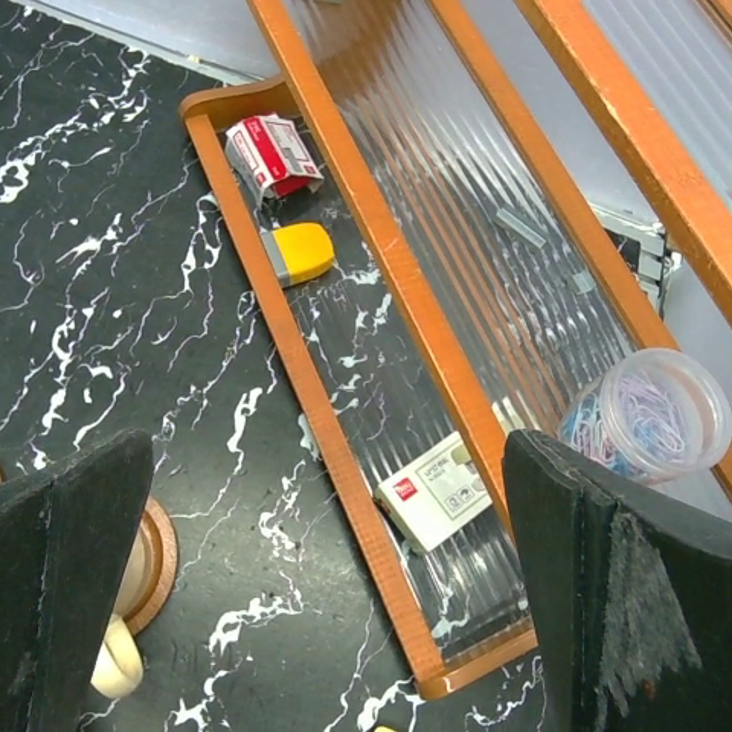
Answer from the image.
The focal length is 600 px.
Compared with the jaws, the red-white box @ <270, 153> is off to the left.
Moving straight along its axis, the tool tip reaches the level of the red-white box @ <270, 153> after 36.9 centimeters.
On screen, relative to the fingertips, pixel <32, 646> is lower.
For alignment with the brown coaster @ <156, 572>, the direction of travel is left.
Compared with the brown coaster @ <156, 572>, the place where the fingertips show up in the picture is higher.
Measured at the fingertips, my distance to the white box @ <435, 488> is 26.9 centimeters.
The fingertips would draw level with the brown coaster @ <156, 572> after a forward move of 6.5 centimeters.
